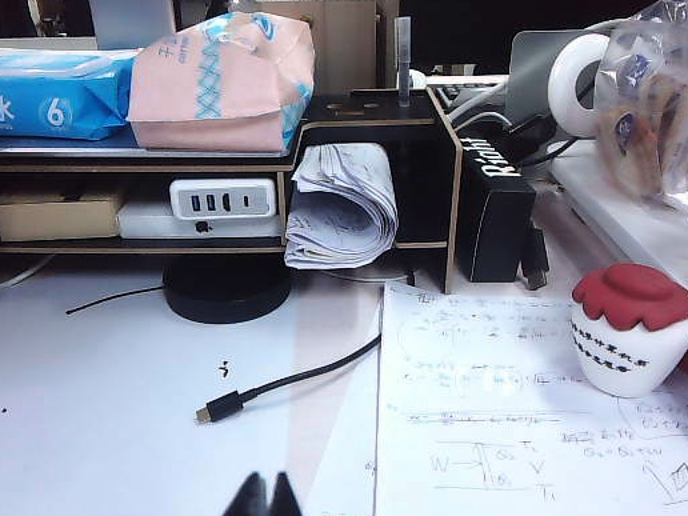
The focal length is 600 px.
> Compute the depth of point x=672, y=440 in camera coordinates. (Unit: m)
Around 0.337 m.
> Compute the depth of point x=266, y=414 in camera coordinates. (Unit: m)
Around 0.356 m.
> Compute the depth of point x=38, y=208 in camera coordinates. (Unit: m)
Around 0.454 m.
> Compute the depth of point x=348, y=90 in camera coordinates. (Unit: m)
Around 0.608 m.
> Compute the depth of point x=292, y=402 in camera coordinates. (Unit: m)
Around 0.366 m.
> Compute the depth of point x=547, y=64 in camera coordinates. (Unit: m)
Around 0.625 m.
